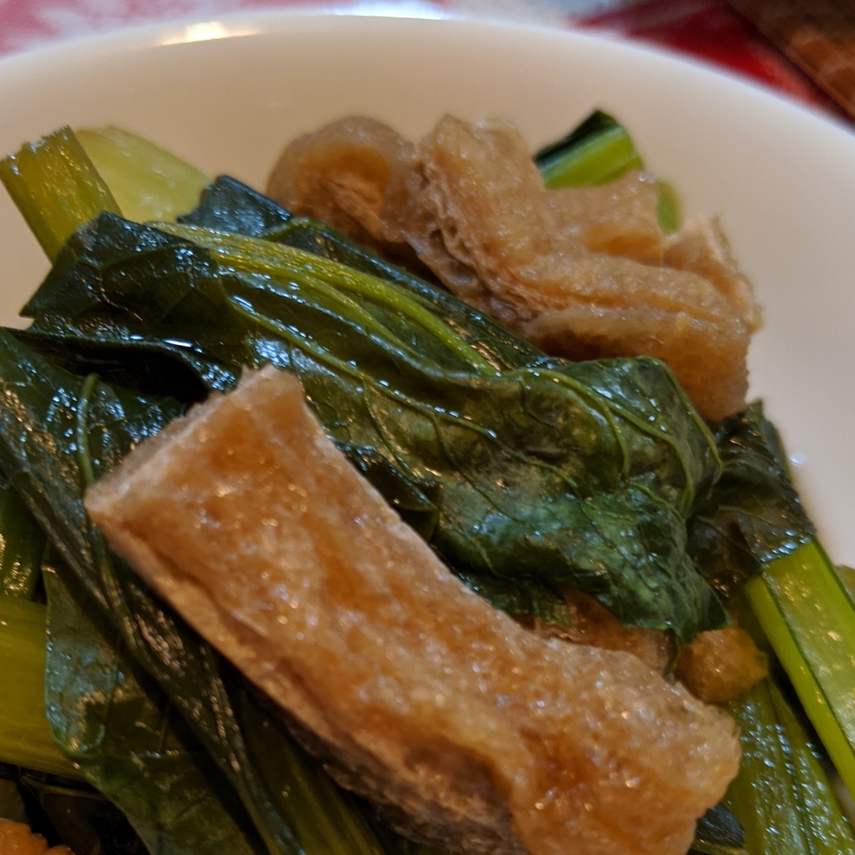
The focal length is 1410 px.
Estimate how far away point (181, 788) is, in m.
0.124
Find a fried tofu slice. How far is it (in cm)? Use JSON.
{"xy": [412, 655], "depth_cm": 11.3}
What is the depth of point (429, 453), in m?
0.135
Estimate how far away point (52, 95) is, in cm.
19.0
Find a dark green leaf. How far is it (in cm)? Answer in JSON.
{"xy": [418, 409], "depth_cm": 13.6}
